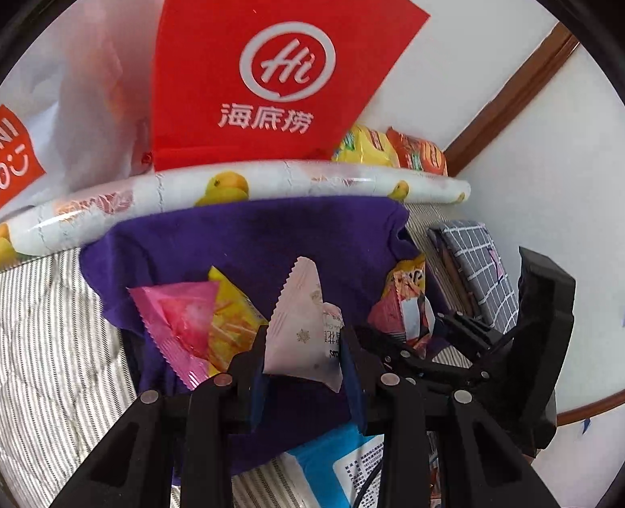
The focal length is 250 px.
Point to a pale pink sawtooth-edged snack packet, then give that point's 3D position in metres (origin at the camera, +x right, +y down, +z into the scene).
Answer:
(300,325), at (-0.005, 0.030, 0.103)

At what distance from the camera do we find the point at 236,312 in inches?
5.83

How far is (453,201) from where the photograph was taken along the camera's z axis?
470mm

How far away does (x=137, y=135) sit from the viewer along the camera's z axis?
19.7 centimetres

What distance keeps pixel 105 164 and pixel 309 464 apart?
29.7 centimetres

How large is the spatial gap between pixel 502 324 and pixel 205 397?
0.496m

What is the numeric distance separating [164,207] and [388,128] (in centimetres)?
45.8

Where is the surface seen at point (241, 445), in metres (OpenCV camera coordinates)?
(-0.049, 0.133, 0.130)

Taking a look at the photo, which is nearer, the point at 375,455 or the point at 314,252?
the point at 375,455

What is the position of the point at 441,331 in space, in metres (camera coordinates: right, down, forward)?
(0.117, 0.068, 0.193)

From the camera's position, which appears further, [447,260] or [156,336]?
[447,260]

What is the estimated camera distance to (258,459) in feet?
0.399

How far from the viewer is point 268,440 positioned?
0.449ft

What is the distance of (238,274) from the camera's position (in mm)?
221

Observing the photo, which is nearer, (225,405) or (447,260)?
(225,405)

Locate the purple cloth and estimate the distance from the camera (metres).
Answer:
(249, 240), 0.241 metres

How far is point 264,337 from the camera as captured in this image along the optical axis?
0.102m

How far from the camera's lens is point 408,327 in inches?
6.16

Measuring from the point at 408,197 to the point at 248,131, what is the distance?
260 millimetres
